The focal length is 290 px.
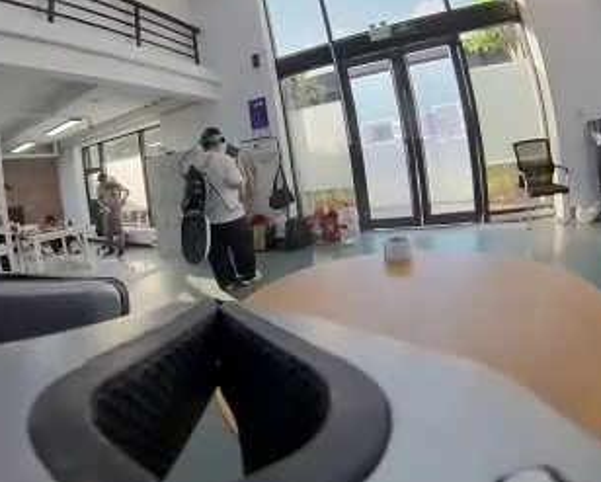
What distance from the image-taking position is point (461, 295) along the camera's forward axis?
2.623ft

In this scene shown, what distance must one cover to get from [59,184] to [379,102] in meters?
5.592

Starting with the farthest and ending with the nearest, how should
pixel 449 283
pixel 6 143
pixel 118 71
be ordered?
pixel 6 143 > pixel 118 71 > pixel 449 283

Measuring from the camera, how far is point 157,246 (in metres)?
4.352

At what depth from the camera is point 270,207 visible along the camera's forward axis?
12.469ft

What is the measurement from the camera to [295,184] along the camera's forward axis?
12.835ft

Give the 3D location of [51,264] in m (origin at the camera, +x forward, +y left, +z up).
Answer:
(3.474, 3.597, -0.578)

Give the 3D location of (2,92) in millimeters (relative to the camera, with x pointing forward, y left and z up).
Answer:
(1766, 3049, 1356)

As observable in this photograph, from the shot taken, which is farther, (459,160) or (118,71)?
(459,160)

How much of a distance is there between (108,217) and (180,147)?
5.410ft

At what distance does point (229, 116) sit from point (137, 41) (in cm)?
158.7

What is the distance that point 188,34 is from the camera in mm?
3260

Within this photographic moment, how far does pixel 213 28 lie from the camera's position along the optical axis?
3.299 meters

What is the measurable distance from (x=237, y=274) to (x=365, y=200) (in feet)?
6.415

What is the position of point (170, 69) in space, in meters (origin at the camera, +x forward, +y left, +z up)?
(2.889, 1.538, 2.056)

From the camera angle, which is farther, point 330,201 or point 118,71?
point 330,201

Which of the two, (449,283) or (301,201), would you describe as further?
(301,201)

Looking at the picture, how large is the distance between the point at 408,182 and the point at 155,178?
3466 millimetres

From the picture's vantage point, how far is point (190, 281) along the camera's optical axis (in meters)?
3.083

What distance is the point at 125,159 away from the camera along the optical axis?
14.328 feet

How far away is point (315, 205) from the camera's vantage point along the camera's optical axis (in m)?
4.036

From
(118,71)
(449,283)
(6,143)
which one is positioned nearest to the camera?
(449,283)

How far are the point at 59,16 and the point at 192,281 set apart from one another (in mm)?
3167
